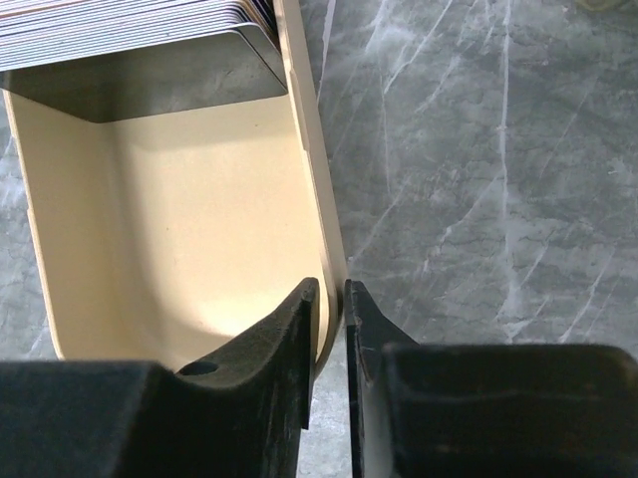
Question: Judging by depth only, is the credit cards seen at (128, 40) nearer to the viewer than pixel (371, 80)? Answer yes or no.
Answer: Yes.

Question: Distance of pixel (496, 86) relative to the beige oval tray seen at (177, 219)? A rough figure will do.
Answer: 14 centimeters.

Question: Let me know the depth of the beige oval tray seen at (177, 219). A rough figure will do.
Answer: 19 centimeters.

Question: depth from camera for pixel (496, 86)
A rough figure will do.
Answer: 16 centimeters.

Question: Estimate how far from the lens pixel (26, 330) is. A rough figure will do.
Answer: 21 centimeters.

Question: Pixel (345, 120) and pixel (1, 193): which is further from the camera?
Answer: Pixel (1, 193).

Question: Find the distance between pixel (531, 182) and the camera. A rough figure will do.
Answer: 16 centimeters.

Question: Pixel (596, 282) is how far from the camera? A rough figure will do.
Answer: 16 centimeters.

